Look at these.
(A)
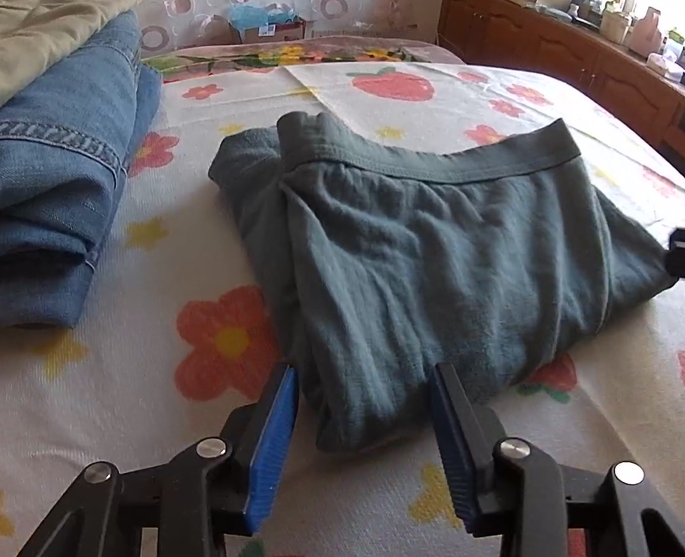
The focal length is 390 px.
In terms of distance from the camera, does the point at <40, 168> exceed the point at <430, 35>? No.
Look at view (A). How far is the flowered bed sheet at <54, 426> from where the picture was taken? 11.3 cm.
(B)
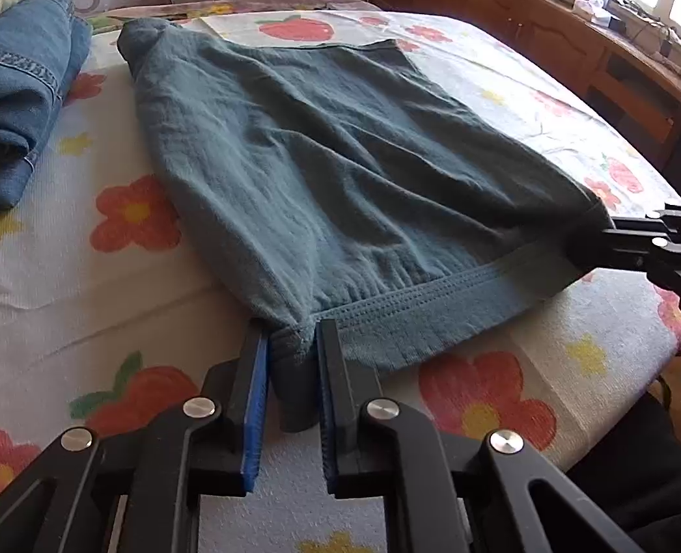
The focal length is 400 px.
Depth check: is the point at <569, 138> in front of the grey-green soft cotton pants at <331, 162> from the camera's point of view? No.
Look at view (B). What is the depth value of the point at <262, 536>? 10.5 cm.
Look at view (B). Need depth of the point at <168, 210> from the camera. 17.6 cm.
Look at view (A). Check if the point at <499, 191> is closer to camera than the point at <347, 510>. No.
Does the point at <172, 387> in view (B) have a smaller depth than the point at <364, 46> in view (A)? Yes.
